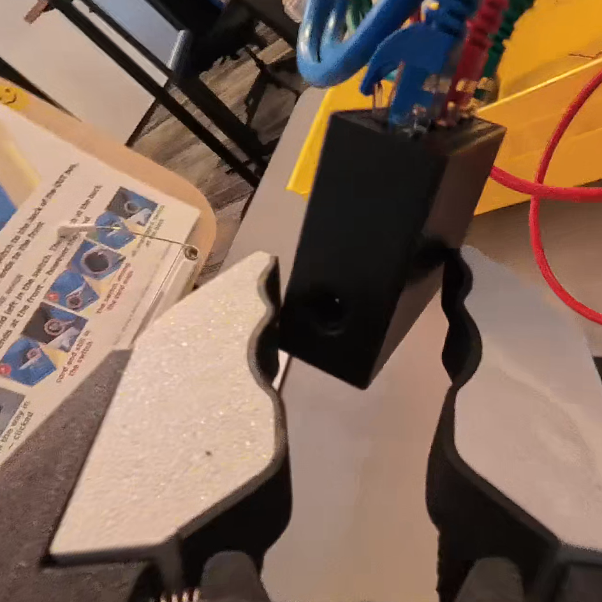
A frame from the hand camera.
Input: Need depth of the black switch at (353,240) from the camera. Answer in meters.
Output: 0.103m from the camera.
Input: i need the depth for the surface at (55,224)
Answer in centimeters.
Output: 40.5cm, roughly.
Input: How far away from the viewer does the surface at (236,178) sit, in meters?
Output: It's 2.958m away.
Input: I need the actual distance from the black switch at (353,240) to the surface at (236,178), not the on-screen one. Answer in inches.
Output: I get 116.3in.
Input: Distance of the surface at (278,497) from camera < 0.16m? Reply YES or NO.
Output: YES
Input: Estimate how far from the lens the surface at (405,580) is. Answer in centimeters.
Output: That's 30.1cm.
